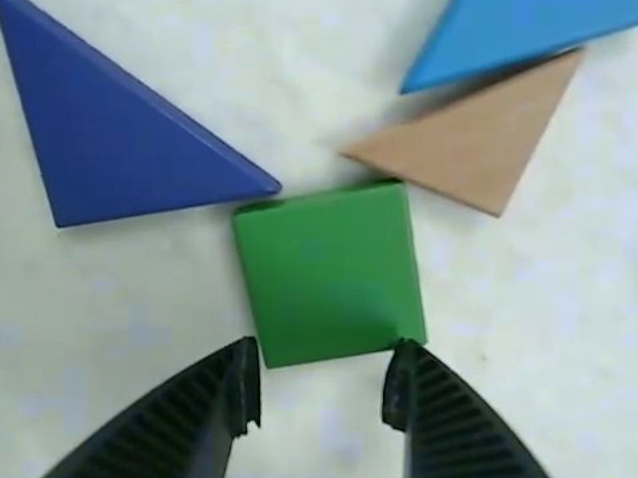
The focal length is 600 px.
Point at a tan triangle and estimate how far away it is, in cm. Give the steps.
Pixel: (473, 140)
Opposite edges: (462, 97), (506, 205)
Apparent size = √((506 − 462)² + (205 − 97)²) = 117 px
Real size ≈ 2.2 cm
Distance from the camera = focal length × real size / apparent size = 600 × 2.2 / 117 = 11.3 cm
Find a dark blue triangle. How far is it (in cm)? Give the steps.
Pixel: (111, 120)
Opposite edges: (49, 206), (140, 80)
Apparent size = √((140 − 49)² + (206 − 80)²) = 155 px
Real size ≈ 3.2 cm
Distance from the camera = focal length × real size / apparent size = 600 × 3.2 / 155 = 12.4 cm
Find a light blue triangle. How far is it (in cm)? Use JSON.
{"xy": [526, 7], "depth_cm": 10.4}
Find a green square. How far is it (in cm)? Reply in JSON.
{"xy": [331, 266], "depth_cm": 12.2}
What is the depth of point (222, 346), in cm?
13.7
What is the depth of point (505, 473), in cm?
9.0
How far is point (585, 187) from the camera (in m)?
0.12
